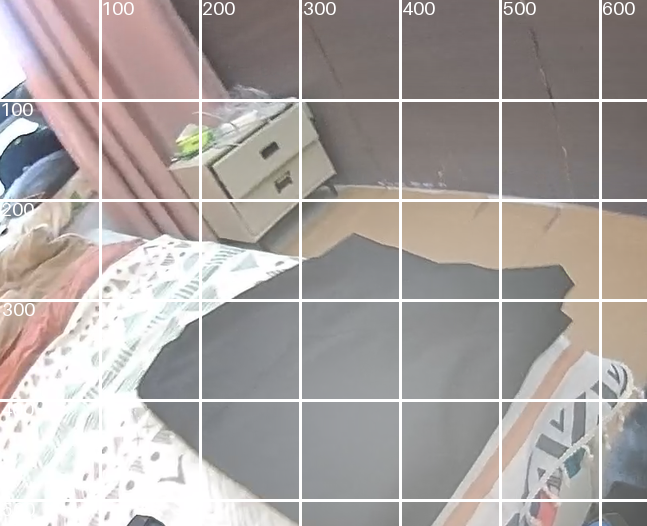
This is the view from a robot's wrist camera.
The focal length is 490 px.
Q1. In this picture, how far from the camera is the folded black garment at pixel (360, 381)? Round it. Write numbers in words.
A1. Thirty-eight centimetres

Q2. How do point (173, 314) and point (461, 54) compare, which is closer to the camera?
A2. Point (173, 314)

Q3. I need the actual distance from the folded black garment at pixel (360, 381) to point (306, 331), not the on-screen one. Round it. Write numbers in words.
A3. Ten centimetres

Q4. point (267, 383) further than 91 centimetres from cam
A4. No

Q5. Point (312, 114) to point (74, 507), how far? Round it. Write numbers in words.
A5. One hundred fifty-one centimetres

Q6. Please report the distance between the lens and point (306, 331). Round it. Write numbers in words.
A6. Forty-six centimetres

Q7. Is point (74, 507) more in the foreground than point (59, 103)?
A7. Yes

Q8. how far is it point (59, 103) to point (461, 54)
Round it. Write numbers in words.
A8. One hundred twenty-nine centimetres

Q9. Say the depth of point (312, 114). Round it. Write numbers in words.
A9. One hundred seventy-four centimetres

